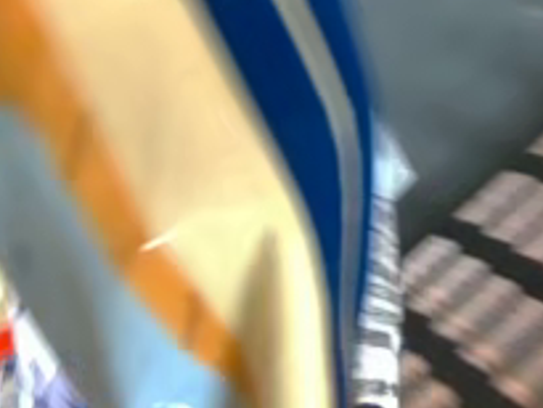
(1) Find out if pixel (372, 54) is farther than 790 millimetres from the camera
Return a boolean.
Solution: False
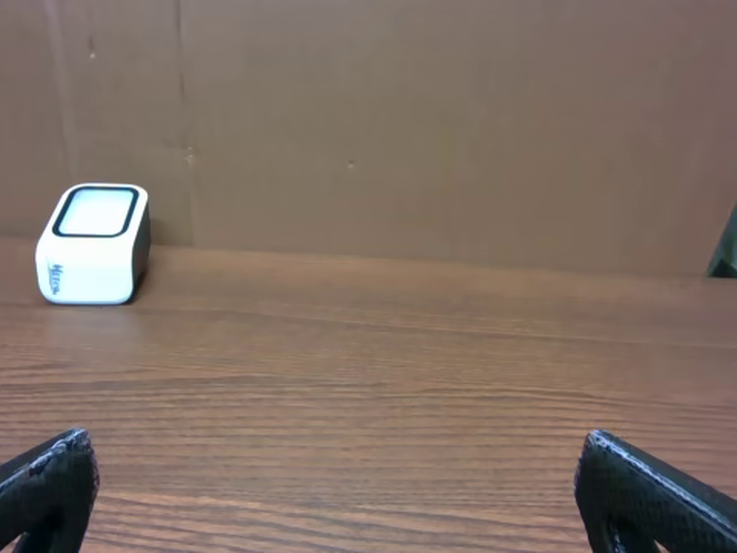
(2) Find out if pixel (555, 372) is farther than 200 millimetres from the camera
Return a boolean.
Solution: True
